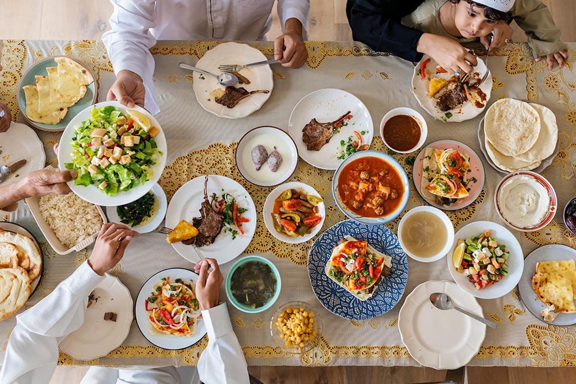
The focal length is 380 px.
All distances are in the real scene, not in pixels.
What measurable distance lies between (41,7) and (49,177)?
320 cm

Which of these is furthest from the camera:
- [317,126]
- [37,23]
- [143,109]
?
[37,23]

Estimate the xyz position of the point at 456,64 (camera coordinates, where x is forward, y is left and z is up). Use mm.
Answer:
(2406, -1061, 802)

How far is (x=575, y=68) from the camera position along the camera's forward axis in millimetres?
2584

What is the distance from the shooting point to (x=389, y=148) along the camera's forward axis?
2.42 meters

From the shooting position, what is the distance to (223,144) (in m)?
2.44

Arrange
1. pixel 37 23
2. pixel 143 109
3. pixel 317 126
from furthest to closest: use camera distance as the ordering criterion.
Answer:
pixel 37 23, pixel 317 126, pixel 143 109

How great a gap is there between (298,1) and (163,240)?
6.04ft

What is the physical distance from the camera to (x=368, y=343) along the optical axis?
226cm

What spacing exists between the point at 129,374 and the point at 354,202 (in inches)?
74.5

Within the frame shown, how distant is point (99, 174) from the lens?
1949 mm

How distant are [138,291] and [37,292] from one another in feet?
1.90

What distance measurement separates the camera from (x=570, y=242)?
2383mm

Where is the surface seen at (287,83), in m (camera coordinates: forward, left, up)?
(2.54, 0.00, 0.72)

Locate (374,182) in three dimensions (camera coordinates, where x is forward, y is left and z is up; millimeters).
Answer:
(2305, -523, 56)

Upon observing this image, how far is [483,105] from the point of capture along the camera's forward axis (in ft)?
8.07

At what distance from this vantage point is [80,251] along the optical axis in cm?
229

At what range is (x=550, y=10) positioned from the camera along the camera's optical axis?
13.3ft

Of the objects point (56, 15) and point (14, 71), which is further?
point (56, 15)

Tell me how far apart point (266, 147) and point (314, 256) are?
2.43 ft

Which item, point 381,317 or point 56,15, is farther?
point 56,15

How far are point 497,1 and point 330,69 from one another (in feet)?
3.31

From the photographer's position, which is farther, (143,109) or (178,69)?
(178,69)
